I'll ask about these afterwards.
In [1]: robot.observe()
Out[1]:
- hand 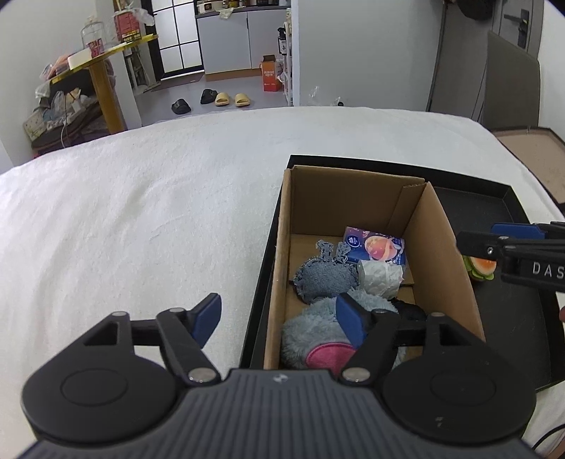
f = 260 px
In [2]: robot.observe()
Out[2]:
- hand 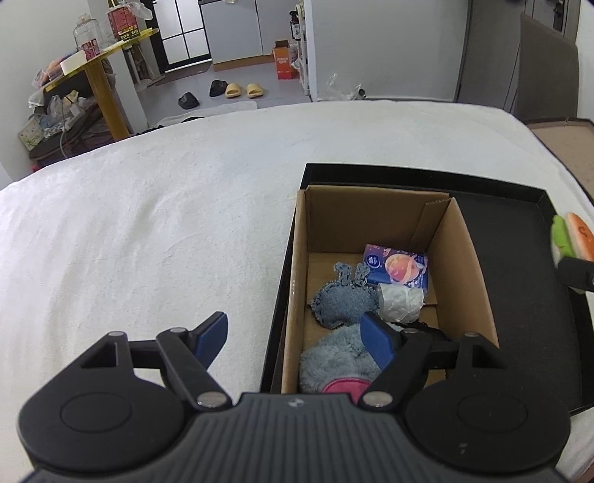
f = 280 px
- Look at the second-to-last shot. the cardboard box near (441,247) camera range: 0.207 m
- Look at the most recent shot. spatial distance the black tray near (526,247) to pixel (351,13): 1.381 m
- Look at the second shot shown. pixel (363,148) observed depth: 0.480 m
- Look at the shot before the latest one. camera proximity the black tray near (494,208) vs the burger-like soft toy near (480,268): the burger-like soft toy
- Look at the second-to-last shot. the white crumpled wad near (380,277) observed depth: 0.228 m
